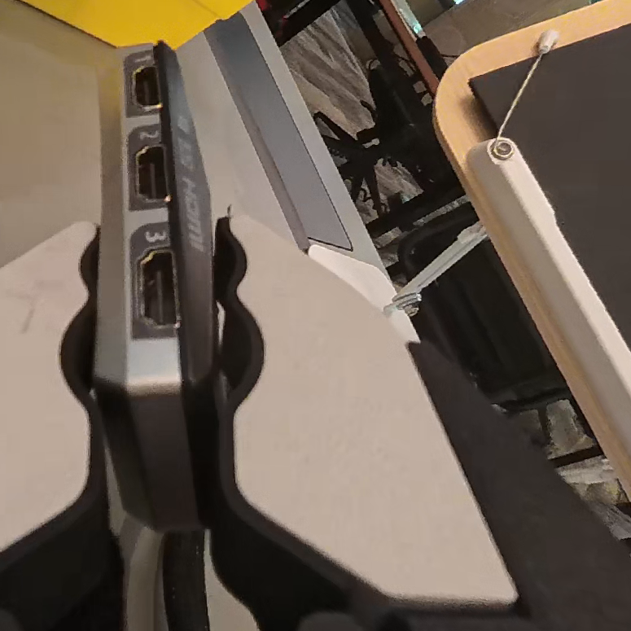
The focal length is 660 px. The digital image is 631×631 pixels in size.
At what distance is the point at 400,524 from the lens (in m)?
0.07

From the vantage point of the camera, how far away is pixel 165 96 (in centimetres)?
12.0

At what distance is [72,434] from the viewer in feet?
0.25

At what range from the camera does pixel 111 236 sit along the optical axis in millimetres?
102

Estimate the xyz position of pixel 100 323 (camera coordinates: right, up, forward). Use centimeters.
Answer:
(-3.2, -0.1, 9.2)

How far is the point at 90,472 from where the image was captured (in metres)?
0.07

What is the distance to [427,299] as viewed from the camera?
1885 millimetres

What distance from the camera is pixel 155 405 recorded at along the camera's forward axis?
0.09 m

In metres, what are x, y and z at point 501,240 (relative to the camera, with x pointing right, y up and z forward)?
(0.092, 0.041, 0.378)

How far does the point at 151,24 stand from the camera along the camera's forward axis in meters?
0.33

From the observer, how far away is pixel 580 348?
353 millimetres
